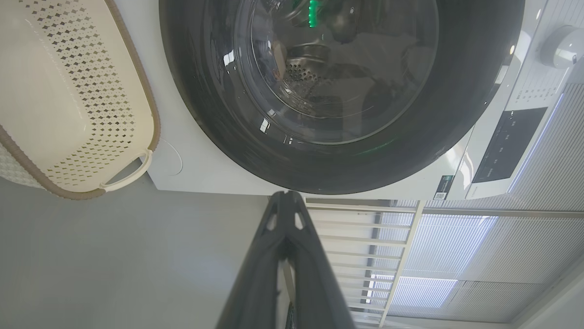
The camera is separated from point [158, 242] by 61.7cm.
The segment joining point [229, 164] and point [38, 281] has a length of 34.9cm.
Looking through the camera, point [70, 80] is about 39.1cm away.
Going straight from point [58, 10] to point [158, 242] covers 52.3cm.
